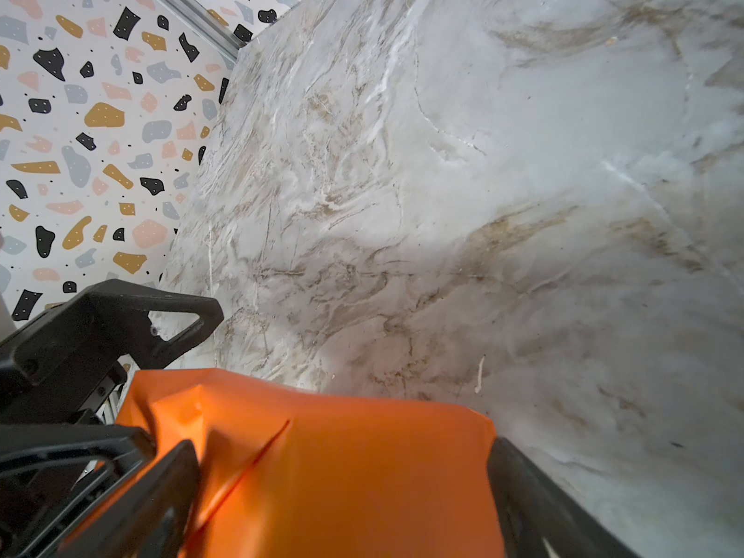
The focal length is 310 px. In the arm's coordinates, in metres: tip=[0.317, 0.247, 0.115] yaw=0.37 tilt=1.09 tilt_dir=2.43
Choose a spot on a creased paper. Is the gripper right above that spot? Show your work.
Creased paper: pixel (340, 482)
Going straight down, the gripper lands at: (345, 455)
Error right in the picture ≈ 0.005 m
Error up in the picture ≈ -0.005 m
Picture right, in the arm's axes = (cos(yaw), sin(yaw)) = (cos(0.37), sin(0.37)) = (0.932, 0.362)
Picture up, in the arm's axes = (-sin(yaw), cos(yaw)) = (-0.362, 0.932)
Move = error right · picture right + error up · picture up = 0.005 · (0.932, 0.362) + (-0.005) · (-0.362, 0.932) = (0.006, -0.003) m
Target = tip + move = (0.317, 0.247) + (0.006, -0.003) = (0.323, 0.244) m
Distance to move = √(0.006² + (-0.003)²) = 0.007 m
Lined up (within 0.02 m)? 0.007 < 0.02, so yes
